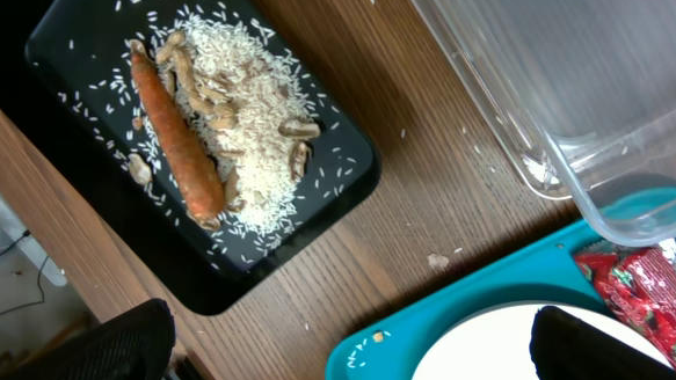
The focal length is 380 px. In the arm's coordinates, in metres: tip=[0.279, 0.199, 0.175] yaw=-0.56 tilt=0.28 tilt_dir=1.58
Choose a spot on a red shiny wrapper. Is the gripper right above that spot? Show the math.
Red shiny wrapper: at (642, 290)
Where the gripper would land: (392, 180)
Error right in the picture ≈ 0.156 m
Error up in the picture ≈ -0.055 m
Picture right, in the arm's axes = (cos(yaw), sin(yaw)) = (cos(-0.56), sin(-0.56)) = (0.847, -0.531)
Picture up, in the arm's axes = (-sin(yaw), cos(yaw)) = (0.531, 0.847)
Move = error right × picture right + error up × picture up = 0.156 × (0.847, -0.531) + (-0.055) × (0.531, 0.847) = (0.103, -0.129) m
Target = tip + move = (0.279, 0.199) + (0.103, -0.129) = (0.382, 0.070) m
Length of the move = √(0.103² + (-0.129)²) = 0.165 m
Lined up (within 0.02 m)? 0.165 ≥ 0.02, so no
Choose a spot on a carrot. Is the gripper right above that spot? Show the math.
Carrot: at (194, 170)
Where the gripper would land: (392, 180)
Error right in the picture ≈ -0.135 m
Error up in the picture ≈ 0.008 m
Picture right, in the arm's axes = (cos(yaw), sin(yaw)) = (cos(-0.56), sin(-0.56)) = (0.847, -0.531)
Picture up, in the arm's axes = (-sin(yaw), cos(yaw)) = (0.531, 0.847)
Move = error right × picture right + error up × picture up = -0.135 × (0.847, -0.531) + 0.008 × (0.531, 0.847) = (-0.110, 0.078) m
Target = tip + move = (0.279, 0.199) + (-0.110, 0.078) = (0.169, 0.277) m
Length of the move = √((-0.110)² + 0.078²) = 0.135 m
Lined up (within 0.02 m)? 0.135 ≥ 0.02, so no
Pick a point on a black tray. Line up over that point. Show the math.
Black tray: at (179, 249)
Where the gripper would land: (392, 180)
Error right in the picture ≈ -0.170 m
Error up in the picture ≈ -0.063 m
Picture right, in the arm's axes = (cos(yaw), sin(yaw)) = (cos(-0.56), sin(-0.56)) = (0.847, -0.531)
Picture up, in the arm's axes = (-sin(yaw), cos(yaw)) = (0.531, 0.847)
Move = error right × picture right + error up × picture up = -0.170 × (0.847, -0.531) + (-0.063) × (0.531, 0.847) = (-0.177, 0.037) m
Target = tip + move = (0.279, 0.199) + (-0.177, 0.037) = (0.102, 0.236) m
Length of the move = √((-0.177)² + 0.037²) = 0.181 m
Lined up before the move (within 0.02 m)? 0.181 ≥ 0.02, so no
